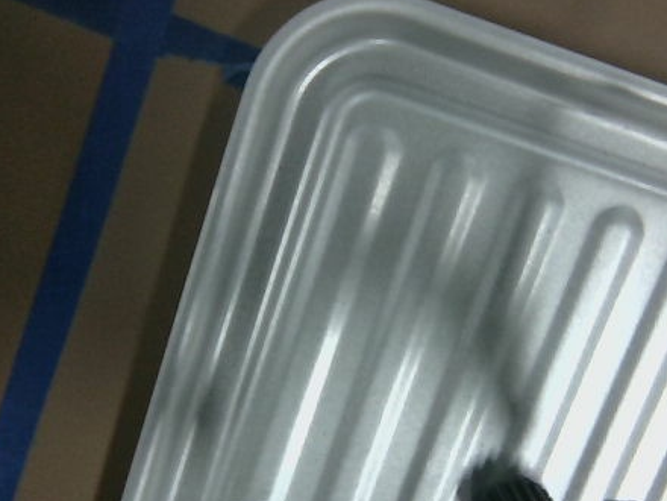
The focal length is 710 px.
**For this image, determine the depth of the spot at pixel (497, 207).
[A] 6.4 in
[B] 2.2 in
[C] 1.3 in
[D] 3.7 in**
[A] 6.4 in

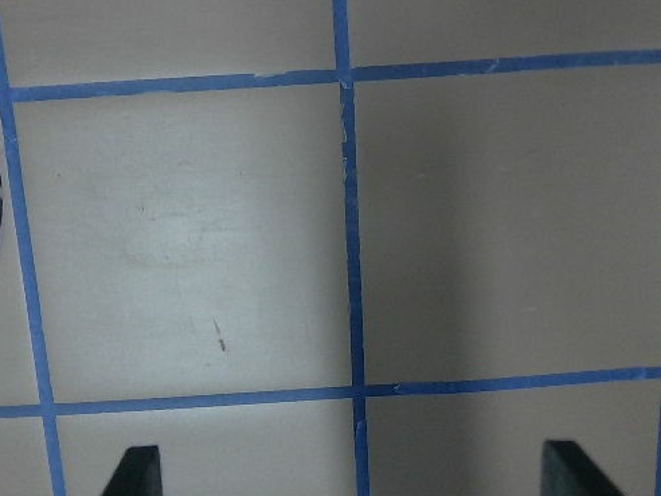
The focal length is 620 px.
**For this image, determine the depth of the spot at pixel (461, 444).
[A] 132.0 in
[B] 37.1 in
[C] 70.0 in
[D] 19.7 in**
[D] 19.7 in

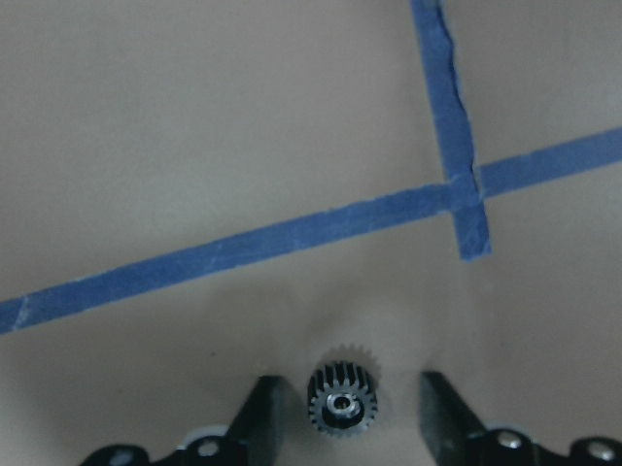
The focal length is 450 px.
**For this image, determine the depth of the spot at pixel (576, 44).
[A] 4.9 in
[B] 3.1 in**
[A] 4.9 in

